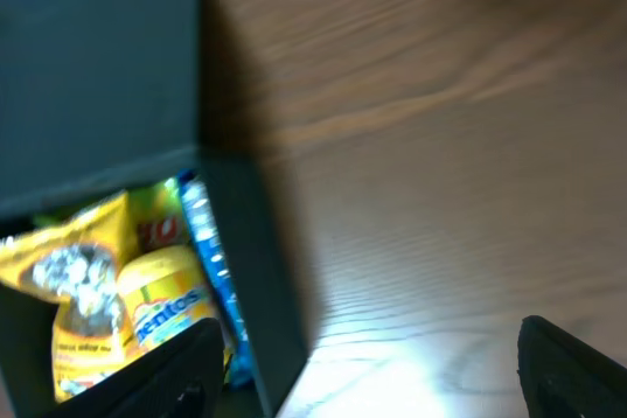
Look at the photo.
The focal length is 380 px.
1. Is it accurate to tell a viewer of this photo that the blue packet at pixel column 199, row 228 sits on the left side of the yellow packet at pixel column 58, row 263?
no
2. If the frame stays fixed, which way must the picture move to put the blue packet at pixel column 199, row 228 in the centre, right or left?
right
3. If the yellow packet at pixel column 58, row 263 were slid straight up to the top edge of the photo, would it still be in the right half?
no
